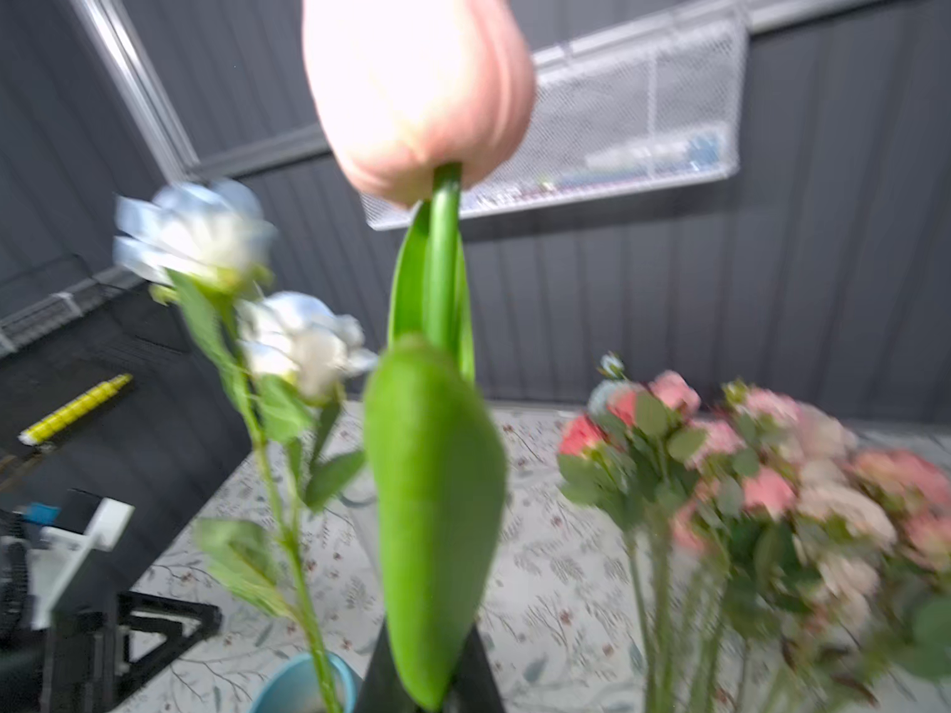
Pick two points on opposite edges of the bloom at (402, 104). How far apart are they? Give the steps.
Actual size ≈ 3.7 cm
Opposite edges: (314, 104), (534, 104)
Size in pixels = 534 - 314 = 220 px
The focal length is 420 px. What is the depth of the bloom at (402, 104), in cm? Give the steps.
Depth = focal length * actual size / size in pixels = 420 * 3.7 / 220 = 7.1 cm
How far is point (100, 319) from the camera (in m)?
0.652
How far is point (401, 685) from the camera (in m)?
0.065
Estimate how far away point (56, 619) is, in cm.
27.4
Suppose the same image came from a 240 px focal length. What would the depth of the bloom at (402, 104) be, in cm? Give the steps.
Depth = focal length * actual size / size in pixels = 240 * 3.7 / 220 = 4.0 cm
